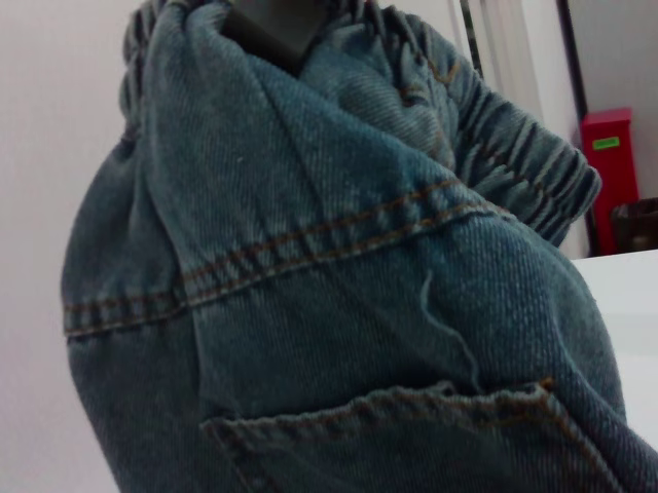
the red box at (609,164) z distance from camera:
236.3 cm
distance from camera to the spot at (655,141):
227.9 cm
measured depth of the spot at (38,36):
38.8 cm
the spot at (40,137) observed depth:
38.2 cm
